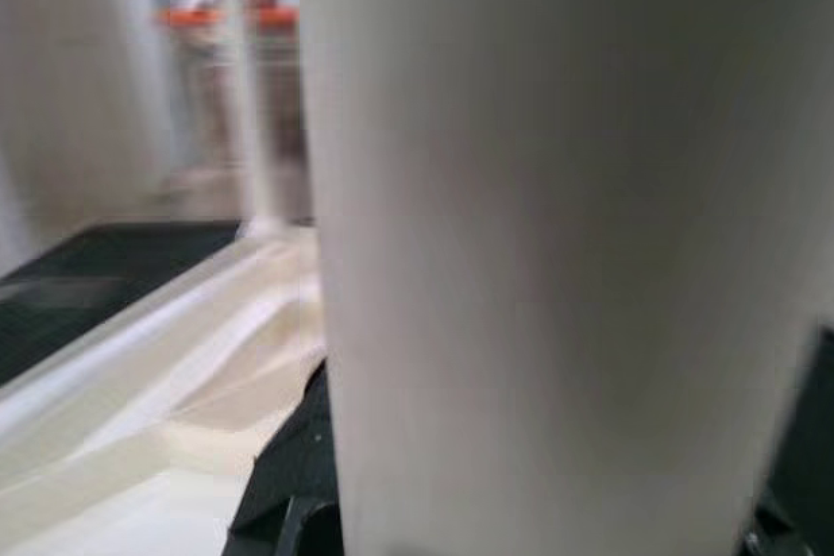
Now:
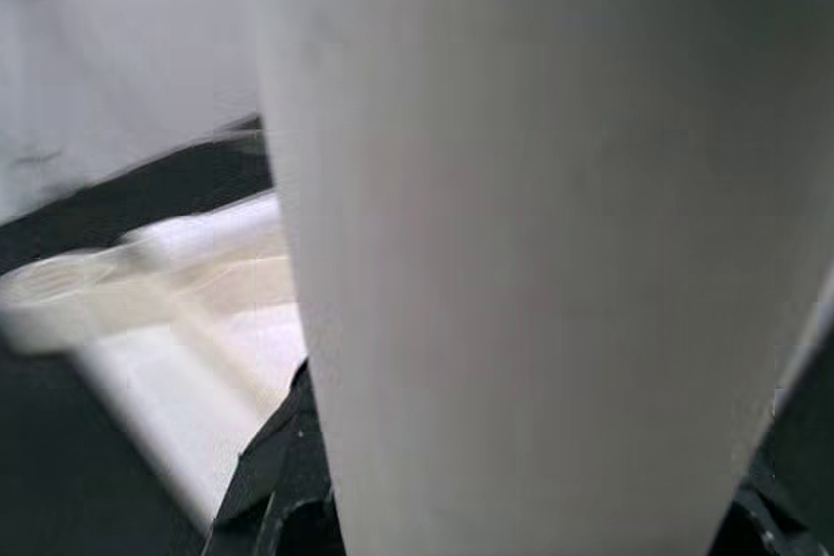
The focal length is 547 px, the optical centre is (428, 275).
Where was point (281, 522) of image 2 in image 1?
on the gripper
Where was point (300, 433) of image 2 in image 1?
on the gripper
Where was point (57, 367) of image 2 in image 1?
out of view
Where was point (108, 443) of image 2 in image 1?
out of view
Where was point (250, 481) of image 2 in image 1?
on the gripper
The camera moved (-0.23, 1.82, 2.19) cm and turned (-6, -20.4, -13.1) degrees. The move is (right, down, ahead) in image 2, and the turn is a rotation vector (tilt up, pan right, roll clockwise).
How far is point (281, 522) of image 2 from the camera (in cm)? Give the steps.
Same point in image 1: it moves with the camera, so can't triangulate
Depth by eye ≈ 5.9 cm
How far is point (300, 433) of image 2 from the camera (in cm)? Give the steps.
Same point in image 1: it moves with the camera, so can't triangulate
Depth by eye ≈ 7.0 cm
